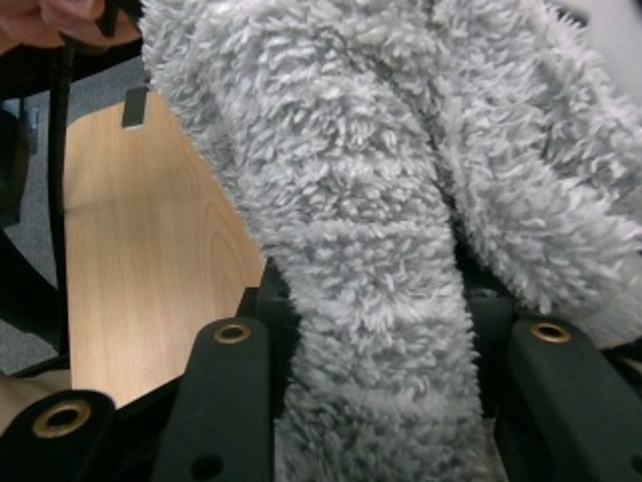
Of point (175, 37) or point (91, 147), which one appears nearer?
point (175, 37)

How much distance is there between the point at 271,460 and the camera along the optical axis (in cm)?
5.0

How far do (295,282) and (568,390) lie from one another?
4.5cm

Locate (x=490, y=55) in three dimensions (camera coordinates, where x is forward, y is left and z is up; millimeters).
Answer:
(73, -29, 32)

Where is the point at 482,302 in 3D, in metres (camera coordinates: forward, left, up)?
(0.076, -0.028, -0.011)

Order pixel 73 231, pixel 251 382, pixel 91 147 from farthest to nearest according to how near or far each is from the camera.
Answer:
pixel 91 147 > pixel 73 231 > pixel 251 382

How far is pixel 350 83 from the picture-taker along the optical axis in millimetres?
70

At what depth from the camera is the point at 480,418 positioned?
2.97 inches

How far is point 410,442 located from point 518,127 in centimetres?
5.5

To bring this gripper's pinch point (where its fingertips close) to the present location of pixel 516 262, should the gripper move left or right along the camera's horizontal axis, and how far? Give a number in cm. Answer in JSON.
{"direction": "right", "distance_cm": 2.4}

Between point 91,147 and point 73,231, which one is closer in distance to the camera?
point 73,231

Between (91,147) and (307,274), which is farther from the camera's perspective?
(91,147)

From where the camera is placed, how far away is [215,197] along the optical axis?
14.02 inches

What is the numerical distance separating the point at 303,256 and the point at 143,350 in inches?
11.03

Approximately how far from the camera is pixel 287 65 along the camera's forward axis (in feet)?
0.226

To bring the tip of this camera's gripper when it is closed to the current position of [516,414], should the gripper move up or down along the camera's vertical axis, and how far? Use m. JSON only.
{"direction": "down", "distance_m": 0.022}

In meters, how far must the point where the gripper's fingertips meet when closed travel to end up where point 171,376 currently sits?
0.239

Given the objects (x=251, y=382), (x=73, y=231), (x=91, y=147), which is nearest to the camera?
(x=251, y=382)

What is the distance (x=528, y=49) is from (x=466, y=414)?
63mm

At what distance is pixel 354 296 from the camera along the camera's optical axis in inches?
2.85

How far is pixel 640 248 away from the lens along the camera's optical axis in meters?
0.072

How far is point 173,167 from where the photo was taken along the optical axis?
1.235 ft

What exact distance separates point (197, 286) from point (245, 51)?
0.910 feet

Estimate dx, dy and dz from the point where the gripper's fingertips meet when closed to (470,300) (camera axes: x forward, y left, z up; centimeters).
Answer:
(-3.6, -1.5, -0.4)

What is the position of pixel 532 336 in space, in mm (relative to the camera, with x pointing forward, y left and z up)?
(71, -35, -16)

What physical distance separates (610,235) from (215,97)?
7.1cm

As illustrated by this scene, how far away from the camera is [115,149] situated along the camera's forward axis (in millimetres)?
395
